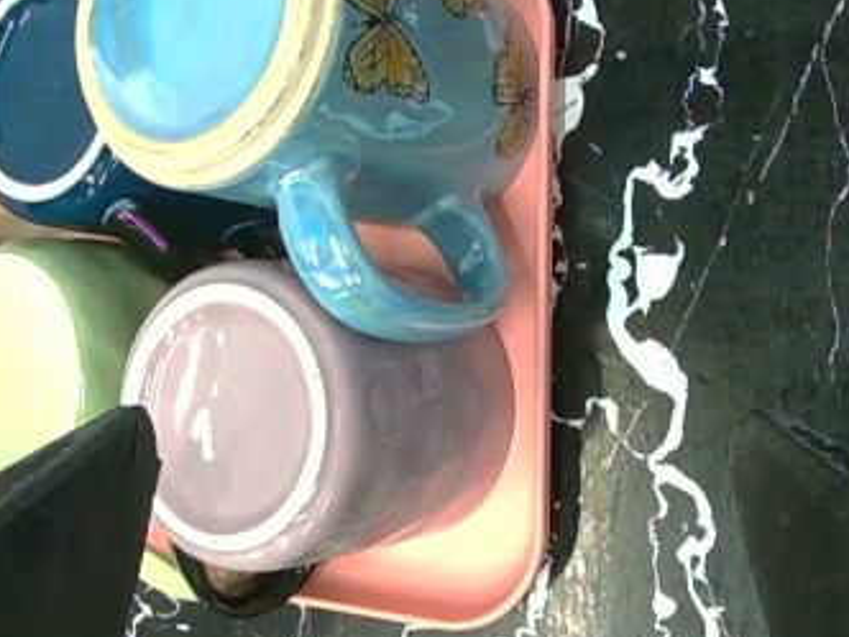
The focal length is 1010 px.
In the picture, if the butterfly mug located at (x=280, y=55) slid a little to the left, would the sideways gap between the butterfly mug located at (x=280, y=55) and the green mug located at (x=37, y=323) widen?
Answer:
no
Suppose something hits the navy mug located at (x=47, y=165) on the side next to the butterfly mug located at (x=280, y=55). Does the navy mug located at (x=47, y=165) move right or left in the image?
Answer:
left
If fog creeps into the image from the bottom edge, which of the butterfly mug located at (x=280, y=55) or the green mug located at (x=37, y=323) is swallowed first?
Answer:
the green mug
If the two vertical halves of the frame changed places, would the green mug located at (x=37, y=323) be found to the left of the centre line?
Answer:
no
